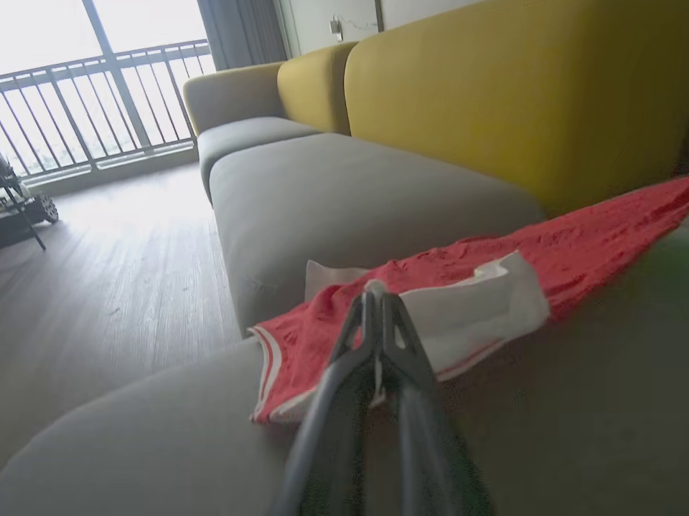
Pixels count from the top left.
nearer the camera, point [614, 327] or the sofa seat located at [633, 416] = sofa seat located at [633, 416]
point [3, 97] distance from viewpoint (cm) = 236.2
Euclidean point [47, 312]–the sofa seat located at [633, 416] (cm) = 154.5
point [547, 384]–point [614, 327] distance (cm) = 8.3
